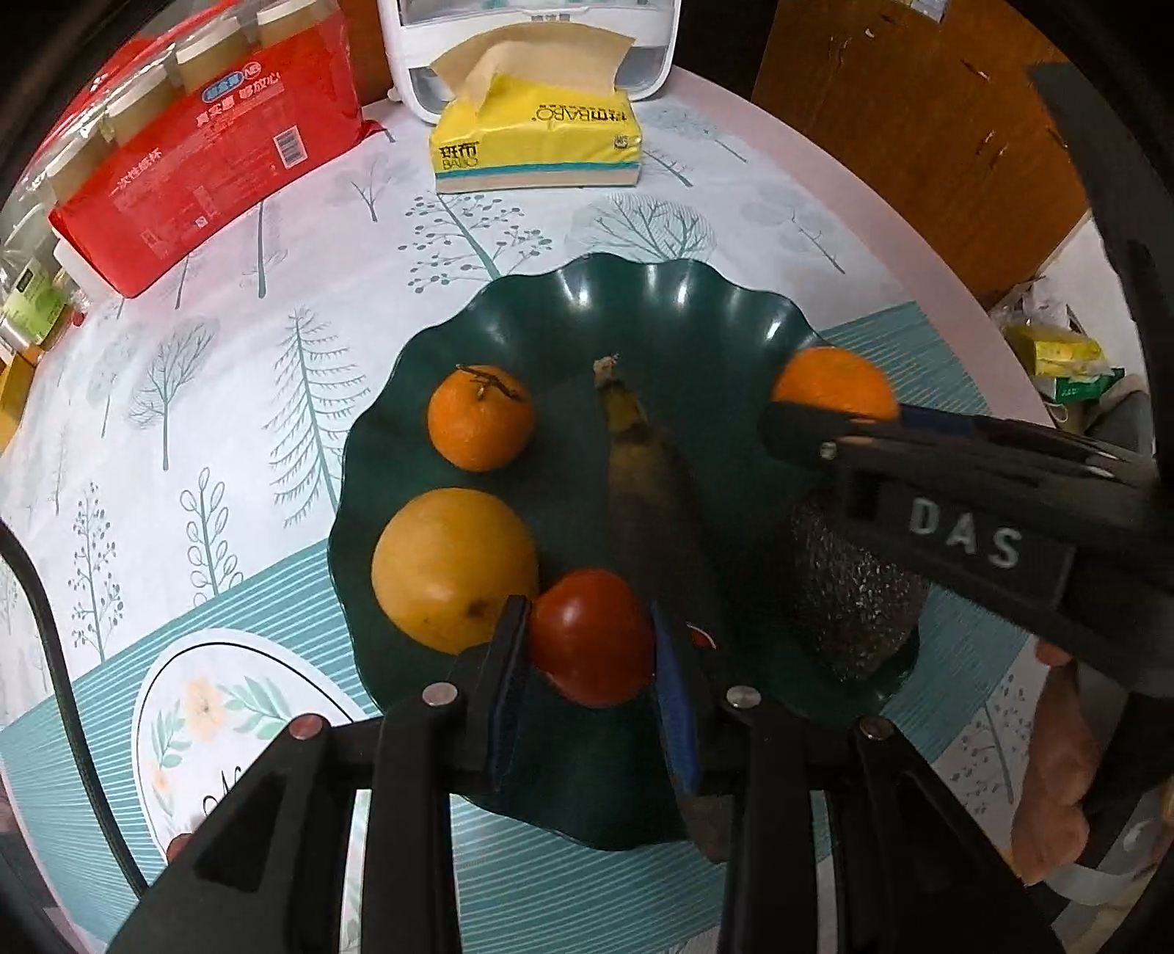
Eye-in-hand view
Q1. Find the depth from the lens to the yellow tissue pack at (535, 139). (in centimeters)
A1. 21.1

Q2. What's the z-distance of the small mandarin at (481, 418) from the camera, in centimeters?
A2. 15.1

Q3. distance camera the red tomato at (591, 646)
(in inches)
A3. 4.1

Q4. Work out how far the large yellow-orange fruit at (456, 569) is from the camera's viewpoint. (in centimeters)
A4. 11.7

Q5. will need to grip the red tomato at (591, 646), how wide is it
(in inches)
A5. 1.2

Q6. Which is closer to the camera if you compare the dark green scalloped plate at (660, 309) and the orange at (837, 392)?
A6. orange

